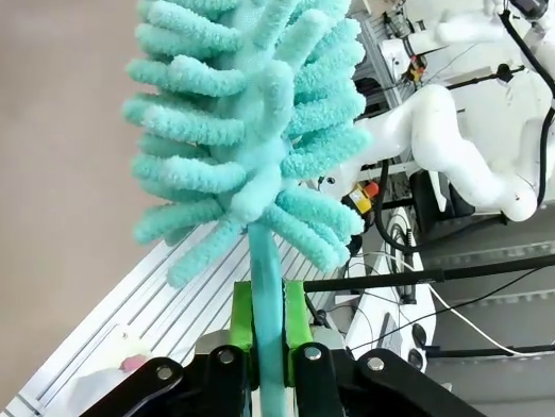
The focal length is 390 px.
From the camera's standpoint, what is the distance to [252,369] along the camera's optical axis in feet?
0.371

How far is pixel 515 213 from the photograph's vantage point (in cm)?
89.0

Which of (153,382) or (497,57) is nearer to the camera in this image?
(153,382)

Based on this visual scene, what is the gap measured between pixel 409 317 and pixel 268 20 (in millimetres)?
1268

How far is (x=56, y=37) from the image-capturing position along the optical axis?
0.357 meters

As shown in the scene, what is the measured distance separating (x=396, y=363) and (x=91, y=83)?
0.428 m

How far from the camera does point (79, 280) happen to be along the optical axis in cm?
35.3

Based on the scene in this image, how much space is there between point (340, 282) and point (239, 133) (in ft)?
2.033

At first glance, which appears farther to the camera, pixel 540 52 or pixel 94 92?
pixel 540 52

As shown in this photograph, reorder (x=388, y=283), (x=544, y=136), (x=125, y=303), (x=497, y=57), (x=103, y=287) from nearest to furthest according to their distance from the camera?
(x=103, y=287) → (x=125, y=303) → (x=388, y=283) → (x=544, y=136) → (x=497, y=57)

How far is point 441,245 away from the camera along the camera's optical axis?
3738 mm

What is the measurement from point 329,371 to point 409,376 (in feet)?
0.075

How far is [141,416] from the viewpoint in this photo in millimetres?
86

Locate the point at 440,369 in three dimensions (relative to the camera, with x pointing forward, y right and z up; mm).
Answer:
(2571, 1241, -1215)

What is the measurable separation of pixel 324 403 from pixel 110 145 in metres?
0.399

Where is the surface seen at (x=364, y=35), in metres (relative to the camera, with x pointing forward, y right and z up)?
(1.761, 0.434, 0.861)

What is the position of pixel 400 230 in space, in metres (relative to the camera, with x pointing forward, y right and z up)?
(1.228, 0.405, -0.071)

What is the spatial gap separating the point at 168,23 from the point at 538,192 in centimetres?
105.7

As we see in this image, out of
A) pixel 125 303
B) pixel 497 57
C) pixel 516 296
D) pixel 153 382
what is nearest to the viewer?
pixel 153 382

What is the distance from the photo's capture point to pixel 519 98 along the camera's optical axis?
2.704 m

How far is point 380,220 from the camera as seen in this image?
112.9 centimetres

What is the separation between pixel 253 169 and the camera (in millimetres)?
109

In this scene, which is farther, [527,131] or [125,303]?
[527,131]
